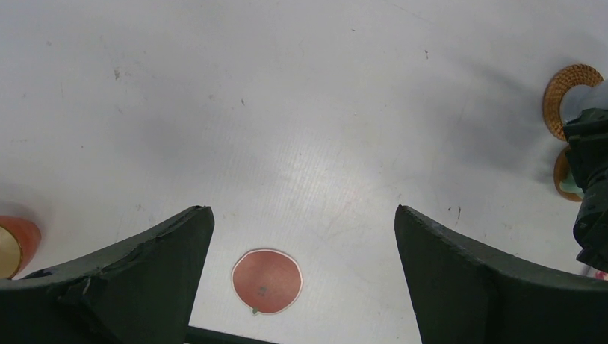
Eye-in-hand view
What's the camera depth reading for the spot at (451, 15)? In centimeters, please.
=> about 40.7 cm
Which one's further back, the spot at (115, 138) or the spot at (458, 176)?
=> the spot at (458, 176)
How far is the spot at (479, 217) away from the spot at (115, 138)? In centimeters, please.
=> about 47.0 cm
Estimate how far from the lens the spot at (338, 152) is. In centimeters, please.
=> about 39.9 cm
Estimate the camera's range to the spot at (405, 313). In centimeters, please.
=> about 44.1 cm
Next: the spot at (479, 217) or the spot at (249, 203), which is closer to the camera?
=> the spot at (249, 203)
